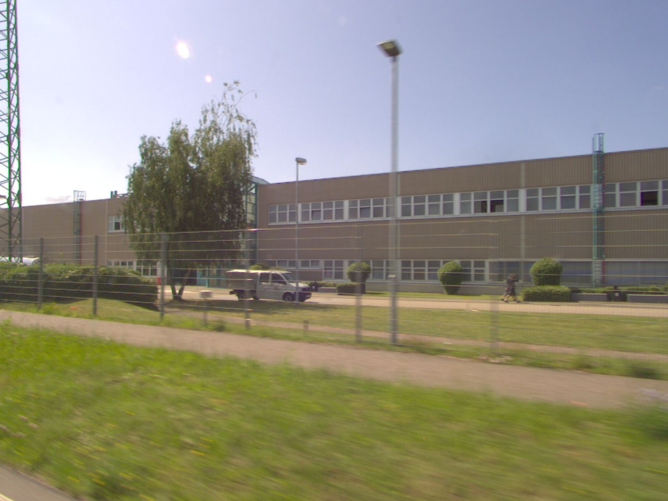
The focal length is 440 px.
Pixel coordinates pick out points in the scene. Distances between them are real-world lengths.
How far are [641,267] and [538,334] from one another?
81.3 ft

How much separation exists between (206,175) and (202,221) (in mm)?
2255

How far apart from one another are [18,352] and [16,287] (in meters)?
13.9

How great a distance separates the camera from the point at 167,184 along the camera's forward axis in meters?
22.5

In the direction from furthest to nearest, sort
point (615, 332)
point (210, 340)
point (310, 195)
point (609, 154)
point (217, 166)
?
point (310, 195), point (609, 154), point (217, 166), point (615, 332), point (210, 340)

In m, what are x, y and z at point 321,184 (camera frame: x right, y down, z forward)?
(-1.25, -6.13, 42.72)

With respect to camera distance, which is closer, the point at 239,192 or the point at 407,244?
the point at 239,192

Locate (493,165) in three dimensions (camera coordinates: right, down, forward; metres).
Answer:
(12.86, -6.58, 36.55)

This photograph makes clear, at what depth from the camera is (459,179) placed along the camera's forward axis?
1478 inches

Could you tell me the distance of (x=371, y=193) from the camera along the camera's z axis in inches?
1600

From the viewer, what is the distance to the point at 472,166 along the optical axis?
3715 cm

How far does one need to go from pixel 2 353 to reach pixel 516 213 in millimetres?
35360

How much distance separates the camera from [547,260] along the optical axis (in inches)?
1222

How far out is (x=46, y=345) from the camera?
6810mm

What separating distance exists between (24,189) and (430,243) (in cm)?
3169

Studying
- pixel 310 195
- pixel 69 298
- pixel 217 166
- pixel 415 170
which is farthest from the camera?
pixel 310 195

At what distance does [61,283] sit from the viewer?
651 inches

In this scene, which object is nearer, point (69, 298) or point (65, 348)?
point (65, 348)

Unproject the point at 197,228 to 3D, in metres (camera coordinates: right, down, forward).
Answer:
(-7.16, -1.09, 22.78)

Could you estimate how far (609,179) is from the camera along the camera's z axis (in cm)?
3328

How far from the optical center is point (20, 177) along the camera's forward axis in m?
30.6

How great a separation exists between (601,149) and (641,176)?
318 cm

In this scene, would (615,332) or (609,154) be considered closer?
(615,332)
